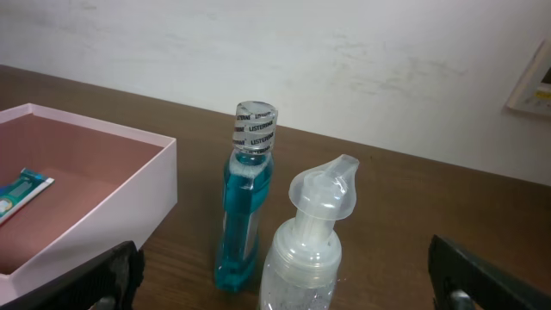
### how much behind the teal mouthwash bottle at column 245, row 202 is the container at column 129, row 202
41 mm

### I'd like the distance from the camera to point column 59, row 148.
353 mm

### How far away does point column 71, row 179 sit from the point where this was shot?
364 mm

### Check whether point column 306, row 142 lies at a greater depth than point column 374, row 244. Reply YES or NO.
YES

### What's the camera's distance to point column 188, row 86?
624 mm

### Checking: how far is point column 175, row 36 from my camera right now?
578 mm

